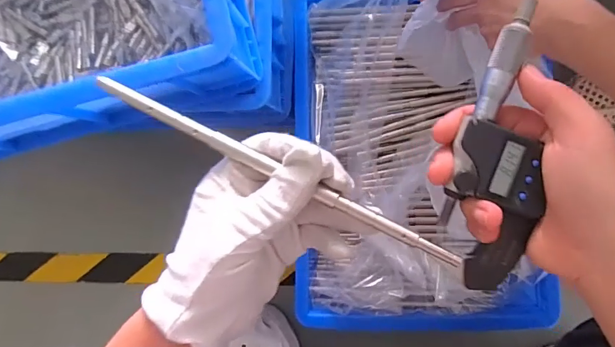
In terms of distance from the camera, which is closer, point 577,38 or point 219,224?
point 219,224

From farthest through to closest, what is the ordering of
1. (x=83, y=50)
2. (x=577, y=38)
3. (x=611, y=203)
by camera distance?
(x=83, y=50) → (x=577, y=38) → (x=611, y=203)

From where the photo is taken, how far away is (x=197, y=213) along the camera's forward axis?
22.0cm

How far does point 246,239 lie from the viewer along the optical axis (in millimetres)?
200

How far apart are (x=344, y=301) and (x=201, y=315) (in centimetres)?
29.7

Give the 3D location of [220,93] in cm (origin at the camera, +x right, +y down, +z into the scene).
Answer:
(-8.0, -7.7, 38.8)

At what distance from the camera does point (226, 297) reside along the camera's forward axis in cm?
21.1

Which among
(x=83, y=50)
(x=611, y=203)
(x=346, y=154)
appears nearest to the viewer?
(x=611, y=203)

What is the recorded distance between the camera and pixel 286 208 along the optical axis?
0.201 metres

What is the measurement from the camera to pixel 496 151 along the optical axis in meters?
0.206

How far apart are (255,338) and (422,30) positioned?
0.441 m

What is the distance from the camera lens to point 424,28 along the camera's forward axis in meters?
0.445

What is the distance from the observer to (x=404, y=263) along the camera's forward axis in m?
0.442

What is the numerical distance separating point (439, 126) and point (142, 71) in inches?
8.01

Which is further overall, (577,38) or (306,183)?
(577,38)

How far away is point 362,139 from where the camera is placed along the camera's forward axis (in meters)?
0.471

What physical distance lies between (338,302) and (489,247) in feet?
0.945

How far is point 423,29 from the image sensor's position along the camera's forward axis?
445mm

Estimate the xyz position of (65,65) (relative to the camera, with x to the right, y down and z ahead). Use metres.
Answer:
(-0.216, -0.099, 0.390)

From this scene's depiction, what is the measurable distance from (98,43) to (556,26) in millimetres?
407

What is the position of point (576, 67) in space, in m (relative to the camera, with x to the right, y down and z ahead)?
(0.231, -0.090, 0.310)

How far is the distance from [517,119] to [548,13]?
16.4 cm
